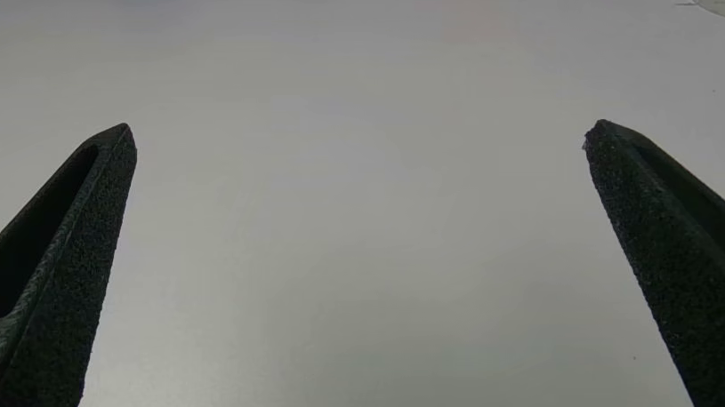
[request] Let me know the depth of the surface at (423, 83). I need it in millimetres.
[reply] 368mm
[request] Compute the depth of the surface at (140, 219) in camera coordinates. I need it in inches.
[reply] 11.0in
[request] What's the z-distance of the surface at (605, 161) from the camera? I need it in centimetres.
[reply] 11.3cm
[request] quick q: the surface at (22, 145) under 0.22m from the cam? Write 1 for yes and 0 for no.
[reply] 0
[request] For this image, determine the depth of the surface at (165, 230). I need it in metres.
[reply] 0.276m
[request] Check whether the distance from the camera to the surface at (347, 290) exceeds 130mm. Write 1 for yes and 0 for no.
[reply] 1
